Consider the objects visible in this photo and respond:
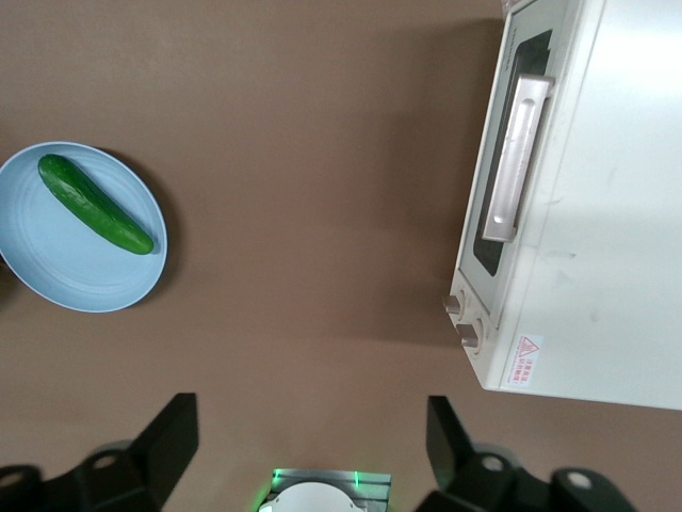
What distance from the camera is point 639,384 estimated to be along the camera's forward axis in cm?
38.0

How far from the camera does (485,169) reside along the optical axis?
18.64 inches

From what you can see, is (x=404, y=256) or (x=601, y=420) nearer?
(x=404, y=256)

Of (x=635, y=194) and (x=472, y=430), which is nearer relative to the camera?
(x=635, y=194)

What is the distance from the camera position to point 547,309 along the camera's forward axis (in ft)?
1.166

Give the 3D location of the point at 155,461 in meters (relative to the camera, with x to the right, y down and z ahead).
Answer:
(-0.050, 0.054, 0.107)

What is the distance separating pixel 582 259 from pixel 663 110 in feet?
0.404

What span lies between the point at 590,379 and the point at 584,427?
1.149ft

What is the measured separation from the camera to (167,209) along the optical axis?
53.8cm

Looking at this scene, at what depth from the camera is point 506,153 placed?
331 millimetres

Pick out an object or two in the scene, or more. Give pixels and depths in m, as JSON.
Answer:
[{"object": "oven", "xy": [606, 213], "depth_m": 0.326}]

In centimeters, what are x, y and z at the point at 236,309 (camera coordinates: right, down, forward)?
(-15.7, 7.6, 58.6)

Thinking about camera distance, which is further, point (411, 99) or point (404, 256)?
point (404, 256)

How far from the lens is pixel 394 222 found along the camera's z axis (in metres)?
0.543

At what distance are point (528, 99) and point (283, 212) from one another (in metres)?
0.321

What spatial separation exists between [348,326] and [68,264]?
1.302 ft

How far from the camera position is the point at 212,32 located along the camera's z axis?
1.538ft

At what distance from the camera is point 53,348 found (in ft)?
1.999
